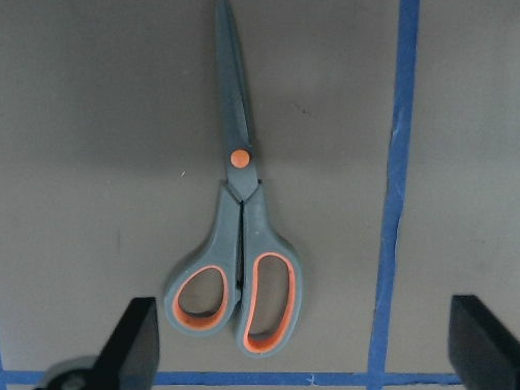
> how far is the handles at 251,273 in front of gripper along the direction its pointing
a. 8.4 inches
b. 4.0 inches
b
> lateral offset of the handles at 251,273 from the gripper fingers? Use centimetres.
1.9 centimetres to the left
